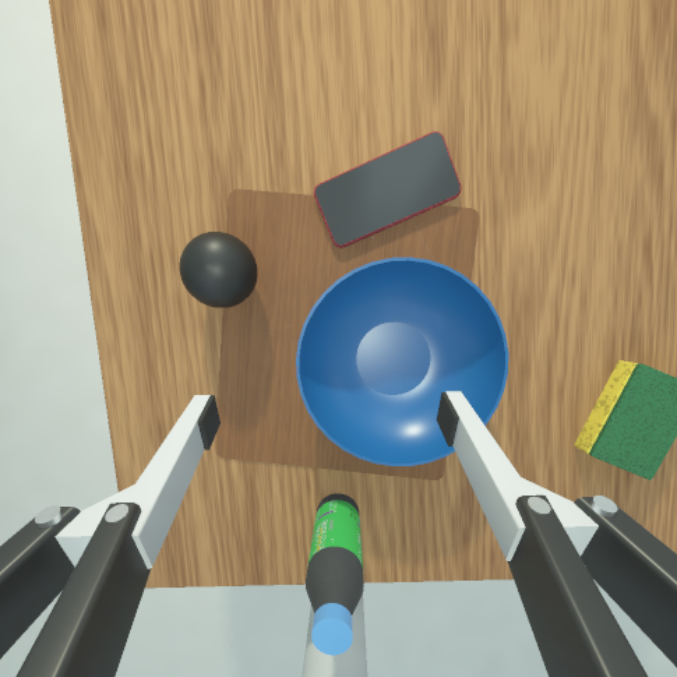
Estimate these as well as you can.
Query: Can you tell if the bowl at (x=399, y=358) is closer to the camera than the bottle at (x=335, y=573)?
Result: No.
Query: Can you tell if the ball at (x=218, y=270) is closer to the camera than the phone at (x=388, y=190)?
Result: Yes.
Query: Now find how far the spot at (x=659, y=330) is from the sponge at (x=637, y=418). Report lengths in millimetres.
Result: 101
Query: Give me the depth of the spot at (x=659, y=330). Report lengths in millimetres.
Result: 366
